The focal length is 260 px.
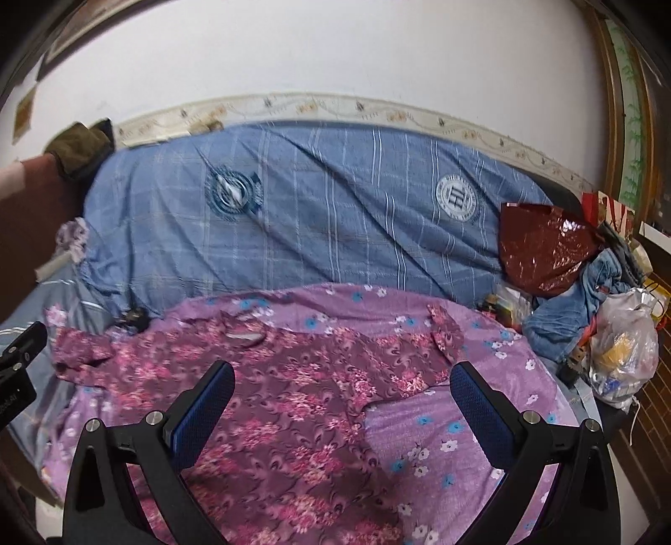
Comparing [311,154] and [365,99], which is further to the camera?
[365,99]

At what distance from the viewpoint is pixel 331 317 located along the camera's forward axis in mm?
542

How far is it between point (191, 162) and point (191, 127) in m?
0.173

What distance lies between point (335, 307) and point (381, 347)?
0.133 meters

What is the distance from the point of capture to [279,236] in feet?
1.770

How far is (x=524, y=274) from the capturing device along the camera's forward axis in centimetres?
55.0

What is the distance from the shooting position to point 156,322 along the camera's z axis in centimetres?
50.9

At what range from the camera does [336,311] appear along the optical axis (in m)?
0.547

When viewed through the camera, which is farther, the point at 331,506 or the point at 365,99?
the point at 365,99

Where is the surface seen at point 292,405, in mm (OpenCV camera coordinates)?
(-67, 164, 327)

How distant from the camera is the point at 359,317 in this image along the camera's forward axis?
543 millimetres

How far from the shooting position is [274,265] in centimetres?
55.2

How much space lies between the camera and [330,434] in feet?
0.928

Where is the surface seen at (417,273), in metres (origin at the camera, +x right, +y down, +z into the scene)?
(0.183, -0.031, 0.591)

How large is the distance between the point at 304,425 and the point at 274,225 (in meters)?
0.405

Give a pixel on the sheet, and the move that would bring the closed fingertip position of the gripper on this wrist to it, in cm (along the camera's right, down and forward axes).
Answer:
[461, 440], offset (17.5, 18.6, 16.5)

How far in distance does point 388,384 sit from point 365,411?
6.9cm
